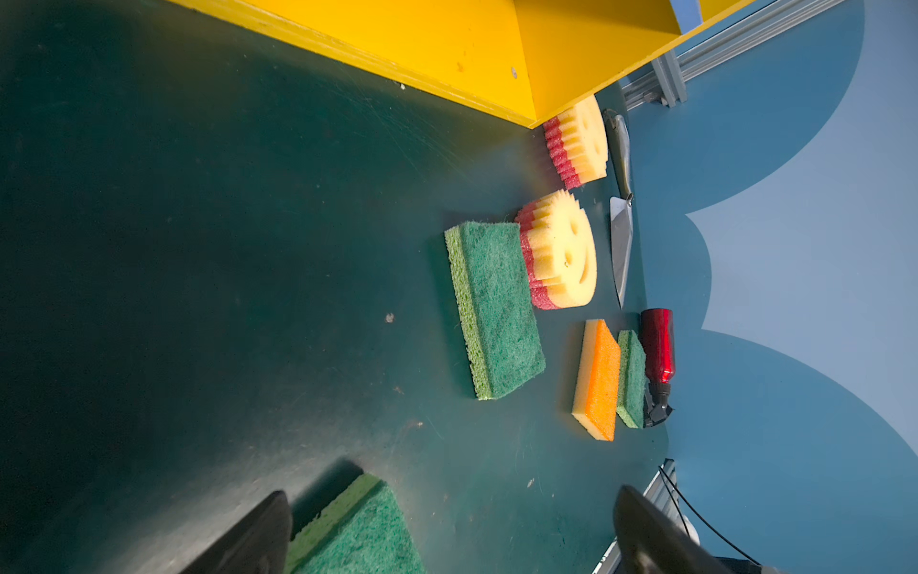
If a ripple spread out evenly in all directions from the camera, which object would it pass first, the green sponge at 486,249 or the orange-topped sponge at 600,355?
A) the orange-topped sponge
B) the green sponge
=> B) the green sponge
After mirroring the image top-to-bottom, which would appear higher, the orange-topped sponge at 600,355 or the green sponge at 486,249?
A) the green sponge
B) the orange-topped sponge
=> B) the orange-topped sponge
